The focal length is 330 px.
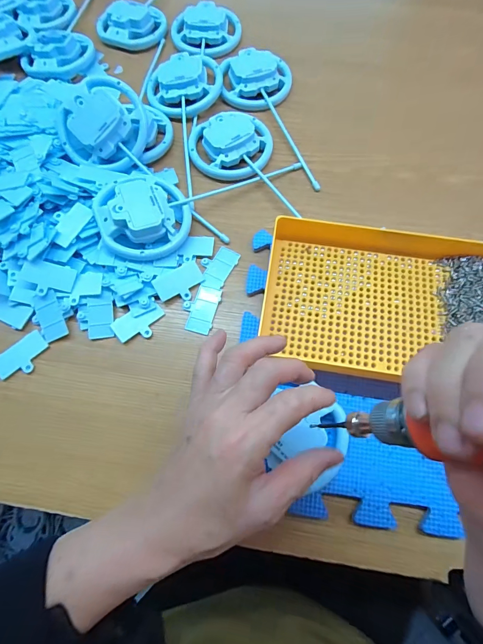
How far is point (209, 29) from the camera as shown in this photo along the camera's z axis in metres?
0.489

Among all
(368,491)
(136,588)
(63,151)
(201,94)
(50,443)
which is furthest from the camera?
(201,94)

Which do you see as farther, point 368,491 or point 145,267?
point 145,267

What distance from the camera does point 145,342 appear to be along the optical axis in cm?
33.5

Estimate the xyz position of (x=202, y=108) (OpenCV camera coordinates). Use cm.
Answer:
(-5.2, -28.9, 44.4)

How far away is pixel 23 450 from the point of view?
0.995ft

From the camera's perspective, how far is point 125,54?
0.504 m

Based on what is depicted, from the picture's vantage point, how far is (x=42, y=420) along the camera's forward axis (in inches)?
12.34

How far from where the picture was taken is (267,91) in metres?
0.453

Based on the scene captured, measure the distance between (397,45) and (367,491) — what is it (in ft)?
2.651

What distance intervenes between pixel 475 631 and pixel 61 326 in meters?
0.378

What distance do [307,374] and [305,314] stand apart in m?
0.108

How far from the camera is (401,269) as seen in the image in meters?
0.342

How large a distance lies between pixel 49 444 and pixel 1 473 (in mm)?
44

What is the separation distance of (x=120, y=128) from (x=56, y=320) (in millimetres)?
231

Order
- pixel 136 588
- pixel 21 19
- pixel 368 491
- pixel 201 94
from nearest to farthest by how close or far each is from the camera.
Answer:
pixel 136 588 → pixel 368 491 → pixel 201 94 → pixel 21 19

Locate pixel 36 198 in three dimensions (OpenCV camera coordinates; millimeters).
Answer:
(-225, -136, 361)

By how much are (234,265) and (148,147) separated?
0.189 metres

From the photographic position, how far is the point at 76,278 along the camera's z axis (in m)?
0.344

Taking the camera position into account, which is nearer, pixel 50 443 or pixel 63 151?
pixel 50 443

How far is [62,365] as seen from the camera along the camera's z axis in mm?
332

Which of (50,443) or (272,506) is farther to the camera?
(50,443)

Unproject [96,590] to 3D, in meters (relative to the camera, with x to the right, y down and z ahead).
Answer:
(-0.076, 0.142, 0.173)
